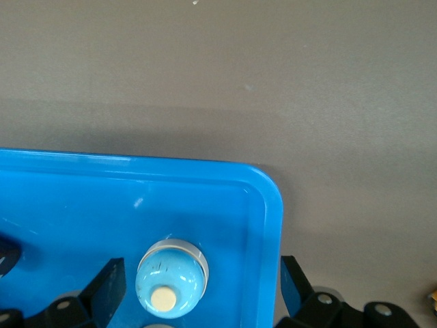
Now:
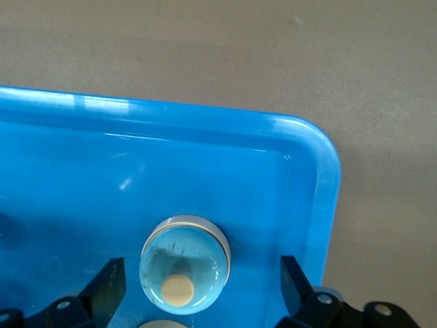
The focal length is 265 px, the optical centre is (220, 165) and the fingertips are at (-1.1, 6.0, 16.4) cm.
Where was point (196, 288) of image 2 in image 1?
[178, 297]
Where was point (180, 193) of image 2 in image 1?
[166, 221]
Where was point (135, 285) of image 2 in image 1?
[133, 296]
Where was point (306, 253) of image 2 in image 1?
[261, 266]
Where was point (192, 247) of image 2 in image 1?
[175, 265]
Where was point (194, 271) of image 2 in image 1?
[176, 284]
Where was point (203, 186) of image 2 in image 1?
[184, 215]
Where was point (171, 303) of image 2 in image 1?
[160, 309]
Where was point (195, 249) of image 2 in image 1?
[177, 267]
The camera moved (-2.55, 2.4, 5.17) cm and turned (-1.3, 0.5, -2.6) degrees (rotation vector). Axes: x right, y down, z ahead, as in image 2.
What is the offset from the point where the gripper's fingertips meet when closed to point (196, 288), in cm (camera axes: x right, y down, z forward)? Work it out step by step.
In image 1: (178, 297)
Lens distortion: small
With the camera's turn undone = (178, 297) rotated by (1.3, -0.5, 2.6) degrees = (170, 288)
Shift in x = 170 − 196 = -26 px
Pixels from centre = 170 − 220 = -50 px
Depth = (focal length × move right − pixels from centre × move ahead) ÷ shift = (265 × (-2.55) − (-50) × 5.17) ÷ (-26) = (-675.75 − (-258.5)) ÷ (-26) = -417.25 ÷ (-26) = 16.0 cm
Right of the camera = (x − centre x) × depth ÷ focal length = (196 − 220) × 16.0 ÷ 265 = -1.4 cm
Down from the camera = (y − centre y) × depth ÷ focal length = (288 − 165) × 16.0 ÷ 265 = 7.4 cm
Offset = (right, down, depth) − fingertips = (-1.4, 7.4, 16.0) − (-1.1, 6.0, 16.4) = (-0.3, 1.4, -0.4) cm
Would the fingertips close on that exact spot? maybe
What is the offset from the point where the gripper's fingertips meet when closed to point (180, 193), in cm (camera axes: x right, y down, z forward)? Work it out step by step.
In image 1: (166, 221)
Lens distortion: small
With the camera's turn undone = (166, 221) rotated by (1.3, -0.5, 2.6) degrees = (161, 212)
Shift in x = 161 − 180 = -19 px
Pixels from centre = 161 − 220 = -59 px
Depth = (focal length × move right − pixels from centre × move ahead) ÷ shift = (265 × (-2.55) − (-59) × 5.17) ÷ (-19) = (-675.75 − (-305.03)) ÷ (-19) = -370.72 ÷ (-19) = 19.5 cm
Right of the camera = (x − centre x) × depth ÷ focal length = (180 − 220) × 19.5 ÷ 265 = -2.9 cm
Down from the camera = (y − centre y) × depth ÷ focal length = (193 − 165) × 19.5 ÷ 265 = 2.1 cm
Offset = (right, down, depth) − fingertips = (-2.9, 2.1, 19.5) − (-1.1, 6.0, 16.4) = (-1.8, -3.9, 3.1) cm
Would the fingertips close on that exact spot? no
